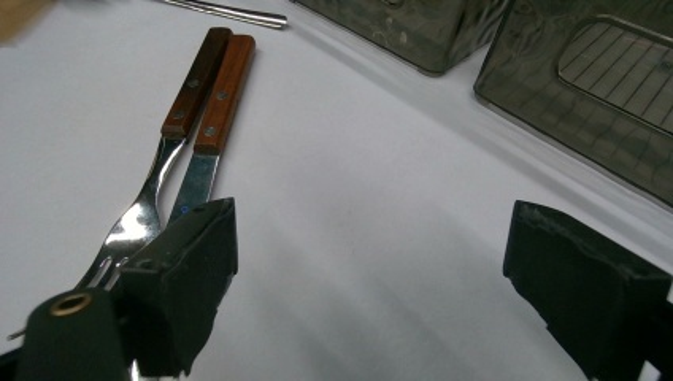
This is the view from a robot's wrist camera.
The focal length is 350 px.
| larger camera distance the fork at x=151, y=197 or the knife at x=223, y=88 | the knife |
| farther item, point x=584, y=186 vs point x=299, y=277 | point x=584, y=186 |
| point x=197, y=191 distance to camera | 15 cm |
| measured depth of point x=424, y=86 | 21 cm |
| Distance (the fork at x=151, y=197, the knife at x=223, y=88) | 7 cm |
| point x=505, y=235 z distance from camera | 15 cm |
